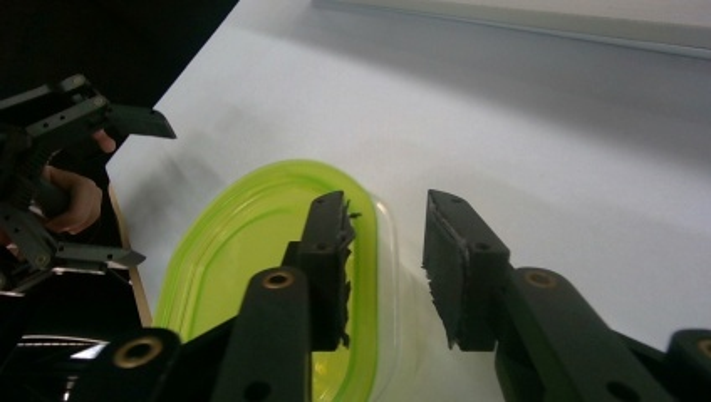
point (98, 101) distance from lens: 239 mm
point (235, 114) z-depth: 303 mm
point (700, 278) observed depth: 108 mm
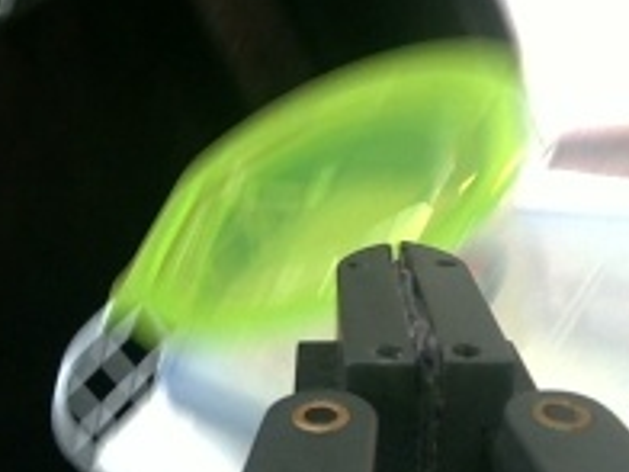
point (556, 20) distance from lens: 1513 mm
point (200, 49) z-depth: 1412 mm
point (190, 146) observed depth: 1416 mm
